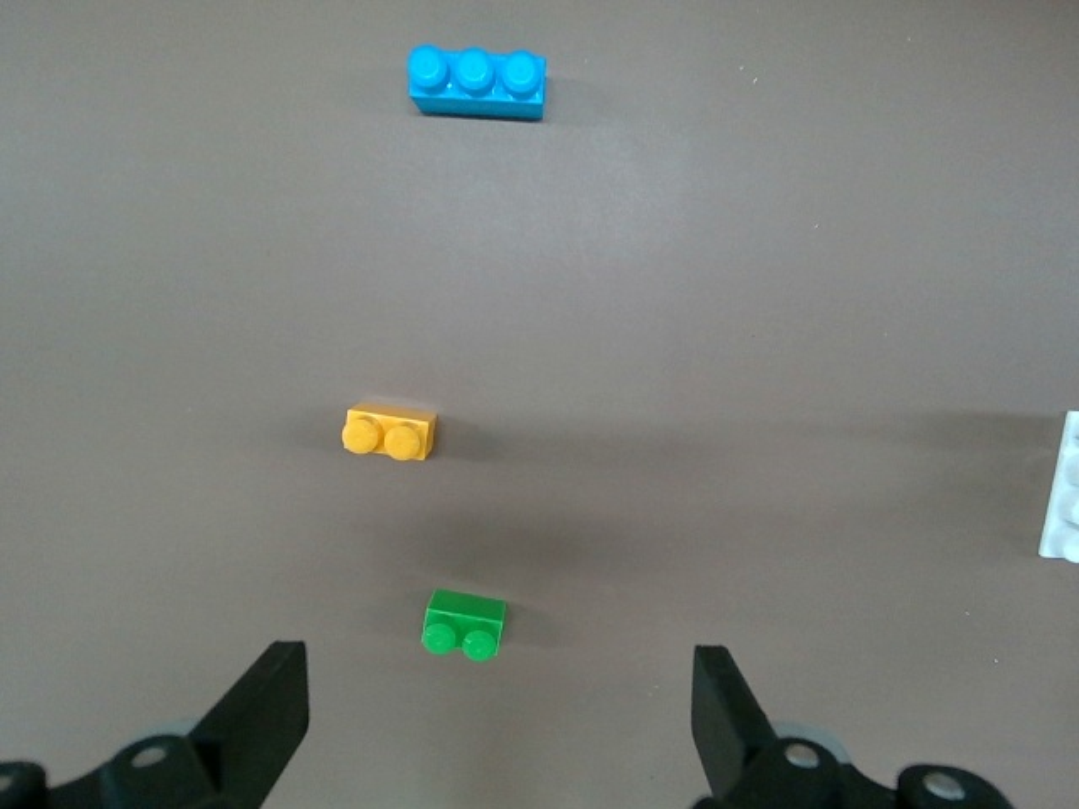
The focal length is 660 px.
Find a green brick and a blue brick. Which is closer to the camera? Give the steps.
Green brick: at (464, 621), depth ≈ 52.6 cm
Blue brick: at (477, 81), depth ≈ 43.8 cm
Comparison: 43.8 < 52.6
Closer: blue brick
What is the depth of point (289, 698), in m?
0.139
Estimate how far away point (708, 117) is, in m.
0.493
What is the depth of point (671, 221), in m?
0.507
